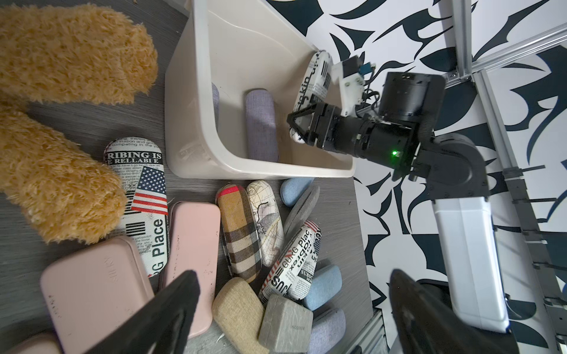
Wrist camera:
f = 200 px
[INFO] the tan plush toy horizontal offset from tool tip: left 16 cm
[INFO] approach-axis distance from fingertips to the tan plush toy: 11 cm
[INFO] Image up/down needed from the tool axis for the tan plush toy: up
